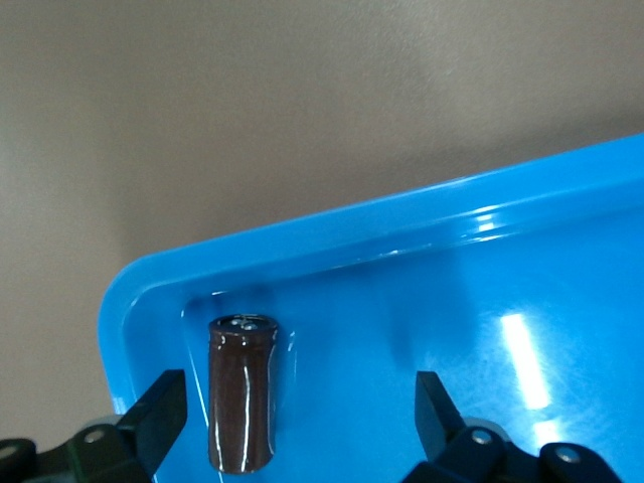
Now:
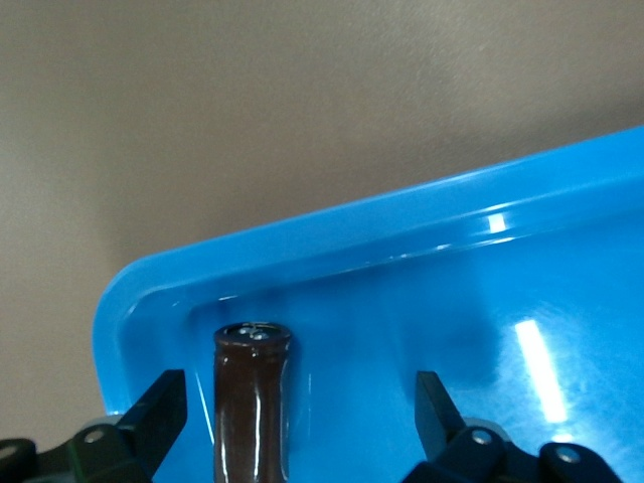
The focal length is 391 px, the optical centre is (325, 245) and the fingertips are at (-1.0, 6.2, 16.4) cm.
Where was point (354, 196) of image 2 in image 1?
[338, 202]
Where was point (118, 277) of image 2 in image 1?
[120, 274]
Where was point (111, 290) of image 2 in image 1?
[114, 285]
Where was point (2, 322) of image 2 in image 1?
[8, 314]
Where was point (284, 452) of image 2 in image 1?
[271, 431]
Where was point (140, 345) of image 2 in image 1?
[141, 335]
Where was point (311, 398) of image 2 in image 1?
[296, 382]
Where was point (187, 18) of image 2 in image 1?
[184, 34]
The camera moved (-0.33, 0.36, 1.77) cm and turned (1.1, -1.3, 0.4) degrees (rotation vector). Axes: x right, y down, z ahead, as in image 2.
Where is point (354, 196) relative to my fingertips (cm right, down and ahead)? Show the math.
In image 1: (338, 202)
Lens distortion: small
With the camera's turn undone = (338, 202) rotated by (-1.1, 1.3, -0.4) degrees = (347, 209)
Parallax in y = 209 − 196 = 13 px
Pixels from centre = 209 − 245 = -36 px
Depth = (focal length × move down − pixels from centre × move ahead) / parallax = (391 × 0.36 − (-36) × 1.77) / 13 = (140.76 − (-63.72)) / 13 = 204.48 / 13 = 15.7 cm
Right of the camera = (x − centre x) × depth / focal length = (354 − 325) × 15.7 / 391 = 1.2 cm
Down from the camera = (y − centre y) × depth / focal length = (196 − 245) × 15.7 / 391 = -2.0 cm
Offset = (right, down, depth) − fingertips = (1.2, -2.0, 15.7) − (-1.0, 6.2, 16.4) = (2.2, -8.2, -0.7) cm
Would the fingertips close on that exact spot? no
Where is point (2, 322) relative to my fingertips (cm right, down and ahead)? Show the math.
In image 1: (8, 314)
Lens distortion: small
With the camera's turn undone = (8, 314) rotated by (-1.1, 1.3, -0.4) degrees = (22, 323)
Parallax in x = 22 − 2 = 20 px
Pixels from centre = 22 − 325 = -303 px
Depth = (focal length × move right − pixels from centre × move ahead) / parallax = (391 × (-0.33) − (-303) × 1.77) / 20 = (-129.03 − (-536.31)) / 20 = 407.28 / 20 = 20.4 cm
Right of the camera = (x − centre x) × depth / focal length = (2 − 325) × 20.4 / 391 = -16.9 cm
Down from the camera = (y − centre y) × depth / focal length = (322 − 245) × 20.4 / 391 = 4.0 cm
Offset = (right, down, depth) − fingertips = (-16.9, 4.0, 20.4) − (-1.0, 6.2, 16.4) = (-15.9, -2.2, 4.0) cm
Would the fingertips close on that exact spot? no
